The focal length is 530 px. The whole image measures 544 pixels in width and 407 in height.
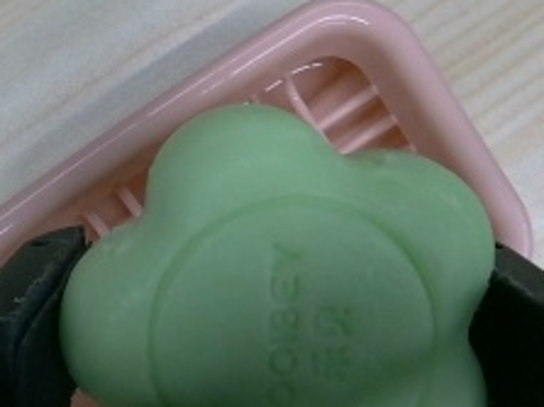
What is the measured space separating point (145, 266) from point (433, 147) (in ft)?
0.272

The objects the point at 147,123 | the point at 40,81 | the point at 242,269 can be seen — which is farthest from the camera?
the point at 40,81

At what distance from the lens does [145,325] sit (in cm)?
6.9

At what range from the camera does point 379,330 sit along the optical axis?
7.3 cm

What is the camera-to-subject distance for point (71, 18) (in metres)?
0.142

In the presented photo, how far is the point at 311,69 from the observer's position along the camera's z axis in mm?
143

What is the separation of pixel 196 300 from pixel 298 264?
14 millimetres

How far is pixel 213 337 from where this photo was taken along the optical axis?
0.070 m

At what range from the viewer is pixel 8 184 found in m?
0.140

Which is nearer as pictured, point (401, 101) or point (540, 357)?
point (540, 357)

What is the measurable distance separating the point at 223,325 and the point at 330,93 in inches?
3.52

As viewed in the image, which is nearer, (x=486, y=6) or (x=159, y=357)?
(x=159, y=357)

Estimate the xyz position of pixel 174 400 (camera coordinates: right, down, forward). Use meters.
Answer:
(-0.013, 0.027, 0.071)

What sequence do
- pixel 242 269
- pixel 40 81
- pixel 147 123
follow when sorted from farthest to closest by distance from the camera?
pixel 40 81
pixel 147 123
pixel 242 269

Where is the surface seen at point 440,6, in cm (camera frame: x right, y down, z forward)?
(4.7, -5.6, 15.8)

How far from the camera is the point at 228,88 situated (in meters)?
0.122

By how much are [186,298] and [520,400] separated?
1.96 inches

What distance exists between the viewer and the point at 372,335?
7.3cm

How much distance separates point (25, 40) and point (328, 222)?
11.2 centimetres

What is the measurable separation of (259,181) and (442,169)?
0.094 ft

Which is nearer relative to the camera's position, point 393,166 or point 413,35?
point 393,166

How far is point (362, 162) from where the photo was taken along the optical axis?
0.250 feet

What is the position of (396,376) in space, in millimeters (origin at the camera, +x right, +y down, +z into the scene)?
(17, 24, 74)
